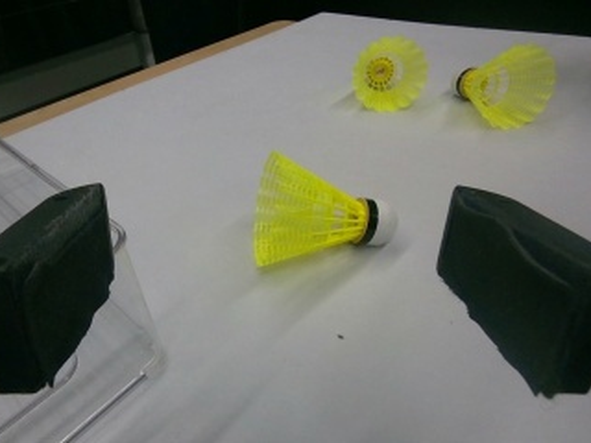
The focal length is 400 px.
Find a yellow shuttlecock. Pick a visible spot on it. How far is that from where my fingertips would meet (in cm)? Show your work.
Where the fingertips would meet: pixel (285, 228), depth ≈ 11.2 cm
Yellow shuttlecock: pixel (506, 87), depth ≈ 33.9 cm
Ahead = object depth − fingertip depth = 33.9 − 11.2 = 22.7 cm
Right of the fingertips ≈ 21.0 cm
Down from the fingertips ≈ -11.6 cm
Total distance = √(ahead² + right² + down²) = √(22.7² + 21.0² + (-11.6)²) = 33.0 cm
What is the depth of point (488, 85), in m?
0.346
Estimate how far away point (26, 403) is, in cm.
17.9
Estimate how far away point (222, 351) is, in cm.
19.2
